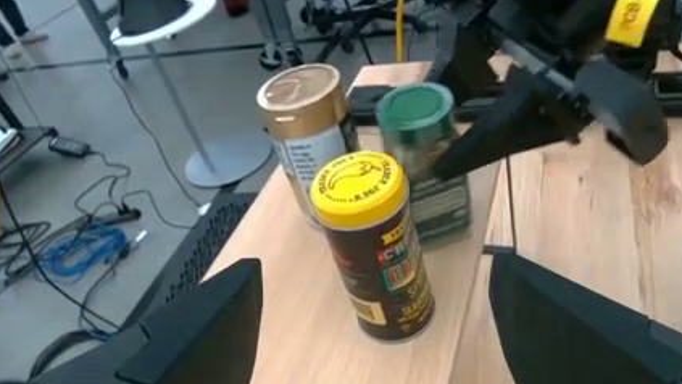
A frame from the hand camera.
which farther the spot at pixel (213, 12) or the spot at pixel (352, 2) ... the spot at pixel (213, 12)
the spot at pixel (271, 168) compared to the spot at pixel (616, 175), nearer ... the spot at pixel (616, 175)
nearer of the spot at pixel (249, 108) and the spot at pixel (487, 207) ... the spot at pixel (487, 207)
